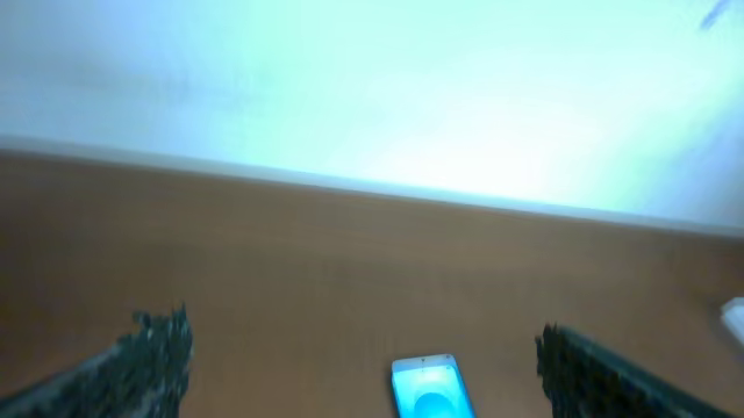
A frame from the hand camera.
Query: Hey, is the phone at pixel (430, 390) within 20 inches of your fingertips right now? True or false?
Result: true
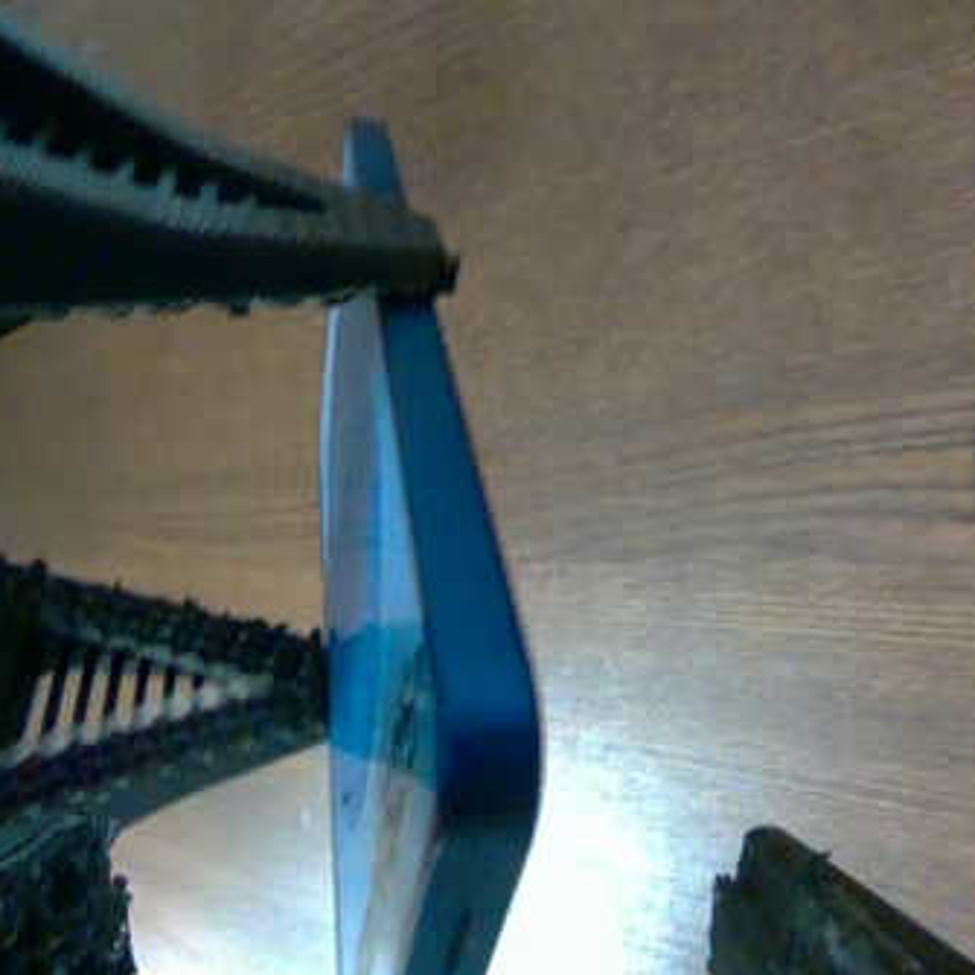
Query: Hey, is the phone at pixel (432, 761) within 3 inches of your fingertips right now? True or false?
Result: true
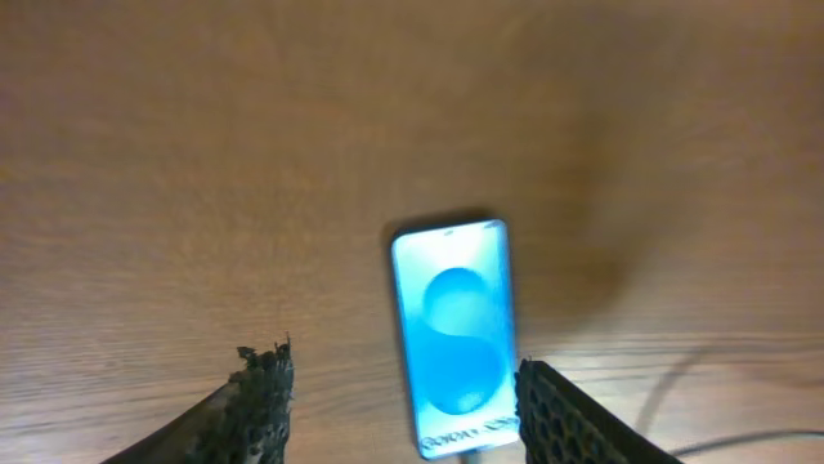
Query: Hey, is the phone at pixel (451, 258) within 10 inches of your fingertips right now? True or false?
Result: true
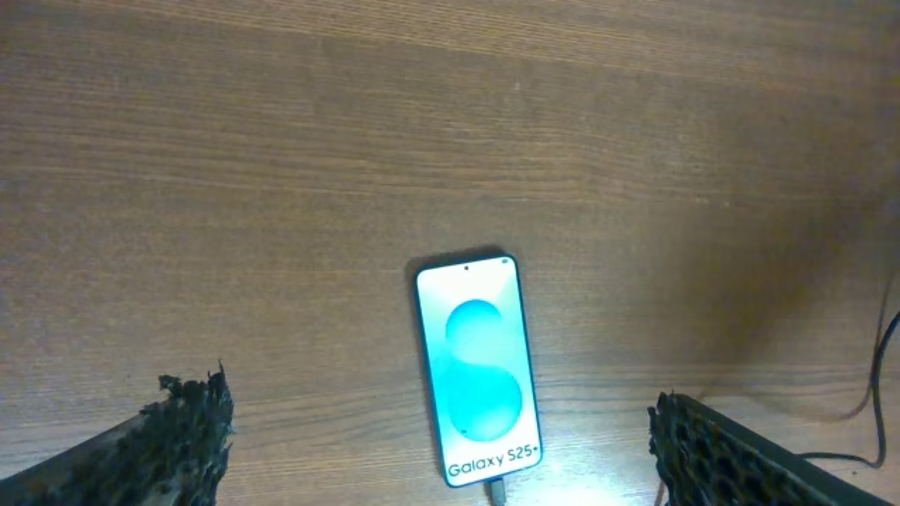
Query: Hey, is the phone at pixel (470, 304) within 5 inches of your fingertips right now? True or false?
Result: false
